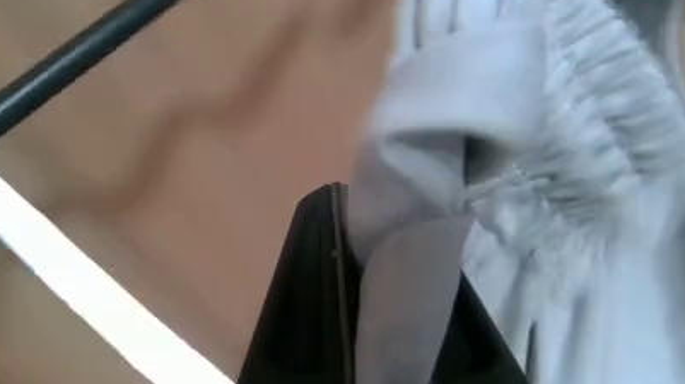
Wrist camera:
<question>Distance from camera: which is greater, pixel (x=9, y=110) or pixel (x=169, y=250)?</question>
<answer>pixel (x=169, y=250)</answer>
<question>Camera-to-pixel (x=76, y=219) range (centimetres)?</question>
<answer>56.4 cm</answer>
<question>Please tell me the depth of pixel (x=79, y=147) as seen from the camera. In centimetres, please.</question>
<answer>56.6 cm</answer>
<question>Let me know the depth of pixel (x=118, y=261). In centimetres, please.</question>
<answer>60.8 cm</answer>
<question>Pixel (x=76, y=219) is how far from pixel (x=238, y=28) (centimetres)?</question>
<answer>28.2 cm</answer>
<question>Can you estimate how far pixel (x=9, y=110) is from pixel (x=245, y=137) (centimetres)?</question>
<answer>36.6 cm</answer>
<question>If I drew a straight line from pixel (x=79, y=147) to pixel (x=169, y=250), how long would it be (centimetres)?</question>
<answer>16.3 cm</answer>
